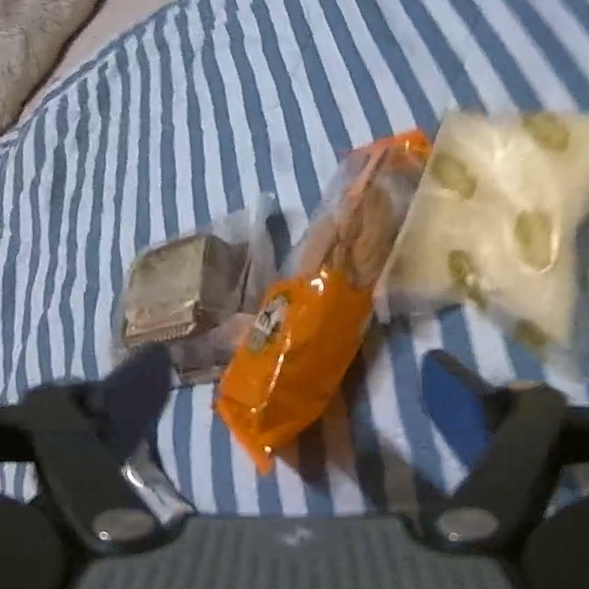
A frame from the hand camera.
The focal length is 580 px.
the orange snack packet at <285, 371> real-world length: 13.4 cm
